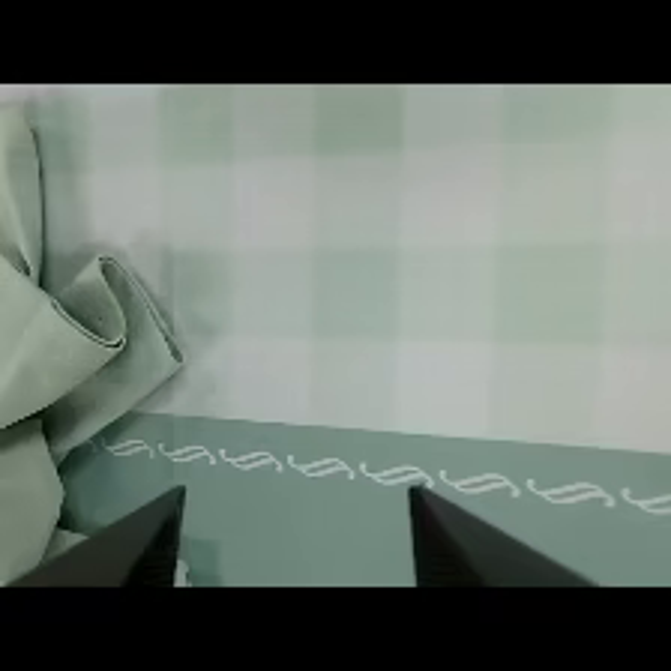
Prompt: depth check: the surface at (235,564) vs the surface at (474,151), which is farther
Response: the surface at (235,564)

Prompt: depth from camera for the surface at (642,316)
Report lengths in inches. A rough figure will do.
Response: 10 inches

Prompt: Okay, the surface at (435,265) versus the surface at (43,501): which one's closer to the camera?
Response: the surface at (435,265)

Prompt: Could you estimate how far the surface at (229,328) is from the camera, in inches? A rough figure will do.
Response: 13 inches

